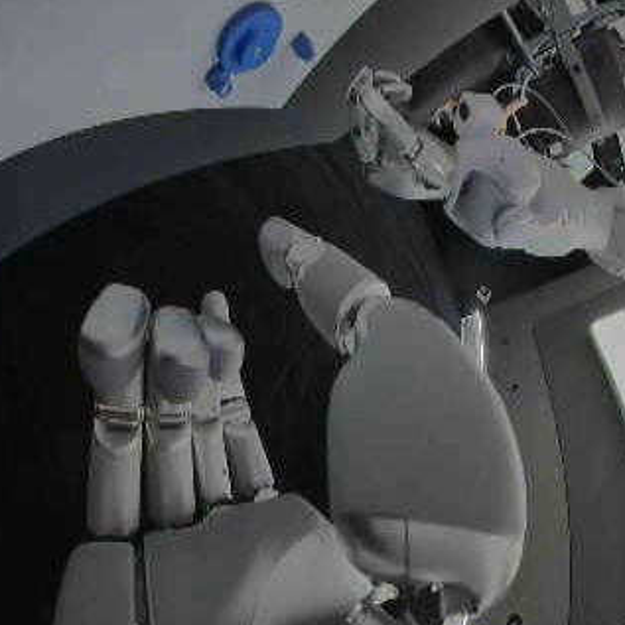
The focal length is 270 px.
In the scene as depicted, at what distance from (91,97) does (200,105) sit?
0.400ft

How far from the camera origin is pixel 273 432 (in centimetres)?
71.2

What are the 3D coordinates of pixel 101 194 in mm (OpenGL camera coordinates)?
(-218, 108, -214)

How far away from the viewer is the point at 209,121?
10.71 inches

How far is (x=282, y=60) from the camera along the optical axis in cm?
25.1

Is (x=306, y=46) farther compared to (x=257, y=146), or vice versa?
(x=257, y=146)

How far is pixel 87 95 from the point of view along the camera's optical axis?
4.54 inches

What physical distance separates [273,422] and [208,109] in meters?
0.641

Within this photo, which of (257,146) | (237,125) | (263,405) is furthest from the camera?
(263,405)

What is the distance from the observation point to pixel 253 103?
0.297 m

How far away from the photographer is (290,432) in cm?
75.9

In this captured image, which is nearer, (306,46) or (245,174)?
(306,46)

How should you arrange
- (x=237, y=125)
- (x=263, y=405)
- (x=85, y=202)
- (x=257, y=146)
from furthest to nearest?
(x=263, y=405)
(x=257, y=146)
(x=237, y=125)
(x=85, y=202)

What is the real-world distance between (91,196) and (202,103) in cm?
13.7

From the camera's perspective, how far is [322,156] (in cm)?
129.2

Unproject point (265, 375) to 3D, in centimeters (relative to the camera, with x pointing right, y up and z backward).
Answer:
(-13.4, -14.4, -73.7)

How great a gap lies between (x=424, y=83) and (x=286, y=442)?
1551 mm

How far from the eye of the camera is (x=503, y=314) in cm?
250.0

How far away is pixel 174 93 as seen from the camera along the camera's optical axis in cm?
18.5

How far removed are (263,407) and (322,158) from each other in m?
1.041

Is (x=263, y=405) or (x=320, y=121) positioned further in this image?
(x=263, y=405)

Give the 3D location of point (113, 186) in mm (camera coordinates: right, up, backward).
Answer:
(-209, 116, -222)

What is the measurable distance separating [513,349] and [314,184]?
254.9 centimetres
